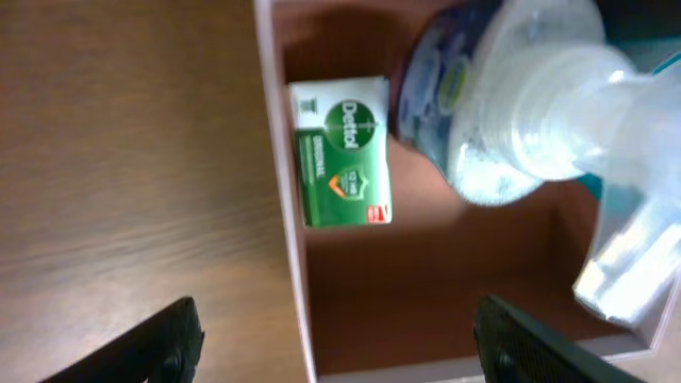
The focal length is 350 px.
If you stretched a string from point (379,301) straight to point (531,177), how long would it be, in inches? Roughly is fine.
6 inches

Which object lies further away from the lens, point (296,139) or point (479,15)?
Point (296,139)

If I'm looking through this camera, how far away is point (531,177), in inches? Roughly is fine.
5 inches

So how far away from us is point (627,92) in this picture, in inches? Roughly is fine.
3 inches

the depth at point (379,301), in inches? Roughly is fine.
10 inches

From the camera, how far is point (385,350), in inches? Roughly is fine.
8 inches

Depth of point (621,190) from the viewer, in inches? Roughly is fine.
3 inches

